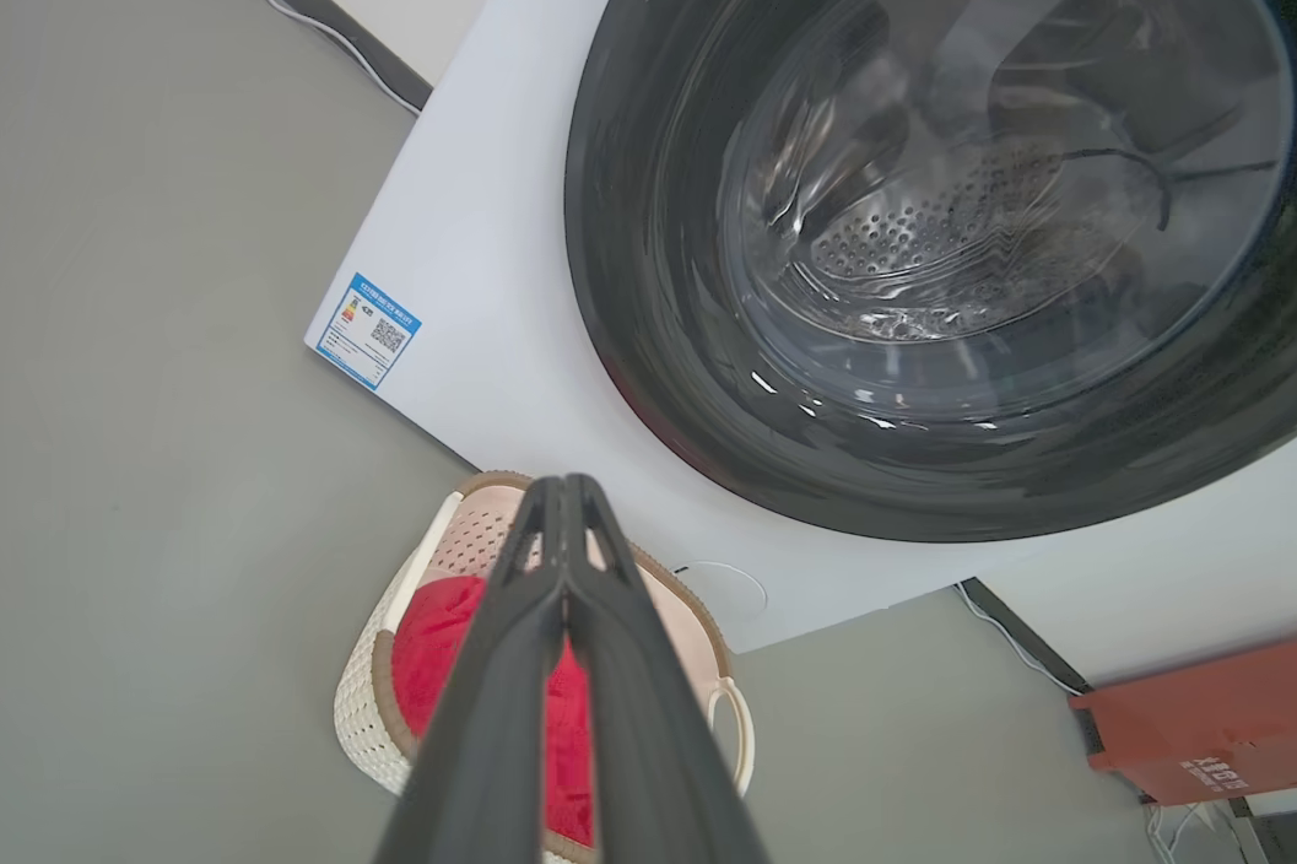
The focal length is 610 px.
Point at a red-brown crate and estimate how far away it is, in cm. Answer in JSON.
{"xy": [1226, 730], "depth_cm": 135.3}
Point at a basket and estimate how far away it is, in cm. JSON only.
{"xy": [360, 700], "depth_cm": 36.2}
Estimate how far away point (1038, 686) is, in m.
1.530
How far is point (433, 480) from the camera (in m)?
0.659
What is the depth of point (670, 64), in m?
0.345
